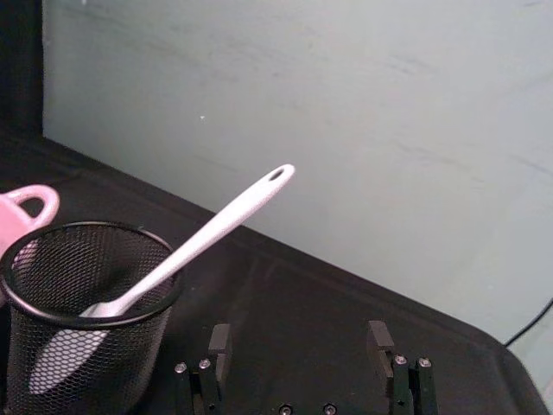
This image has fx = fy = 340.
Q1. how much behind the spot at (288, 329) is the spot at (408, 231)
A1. About 40.1 cm.

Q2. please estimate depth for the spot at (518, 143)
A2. About 62.8 cm.

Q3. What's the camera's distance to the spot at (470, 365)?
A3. About 37.2 cm.

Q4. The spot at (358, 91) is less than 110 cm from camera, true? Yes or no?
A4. Yes.

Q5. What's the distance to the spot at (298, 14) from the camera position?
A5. About 63.9 cm.

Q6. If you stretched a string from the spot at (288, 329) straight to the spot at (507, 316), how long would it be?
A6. About 66.0 cm.

